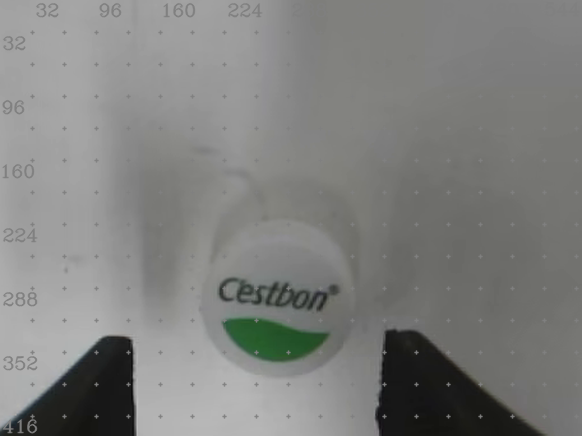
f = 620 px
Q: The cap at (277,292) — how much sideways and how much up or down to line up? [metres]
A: 0.003 metres to the right; 0.027 metres up
